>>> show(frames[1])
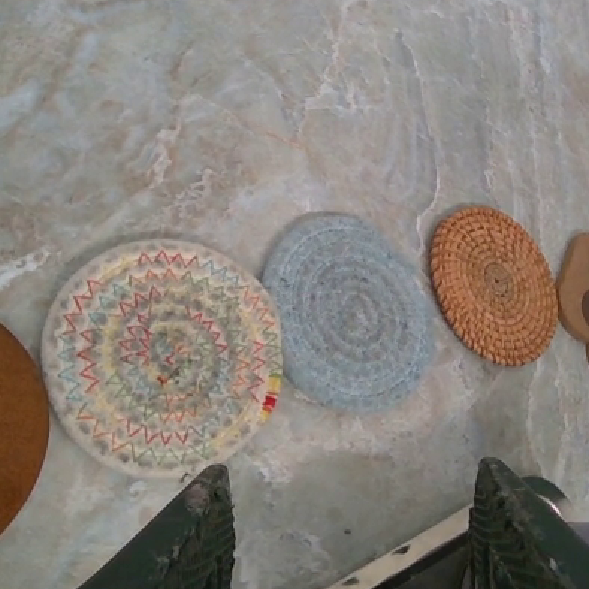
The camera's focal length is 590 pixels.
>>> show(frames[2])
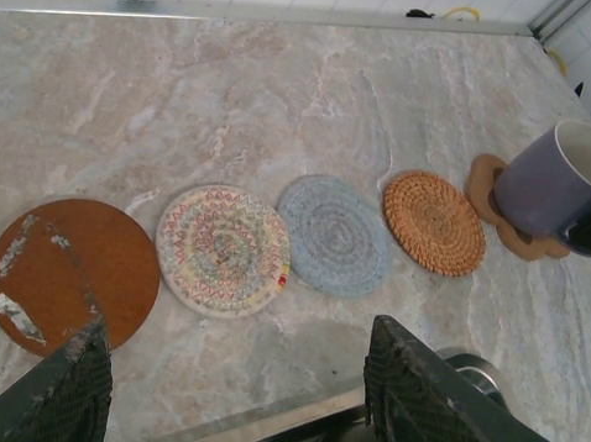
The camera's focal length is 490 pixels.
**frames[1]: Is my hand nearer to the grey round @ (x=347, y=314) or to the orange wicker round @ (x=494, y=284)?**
the grey round

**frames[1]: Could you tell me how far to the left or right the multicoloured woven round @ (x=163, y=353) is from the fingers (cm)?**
8.2 cm left

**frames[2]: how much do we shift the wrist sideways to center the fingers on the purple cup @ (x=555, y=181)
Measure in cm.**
27.9 cm right

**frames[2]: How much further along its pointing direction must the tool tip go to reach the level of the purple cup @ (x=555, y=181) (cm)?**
30.1 cm

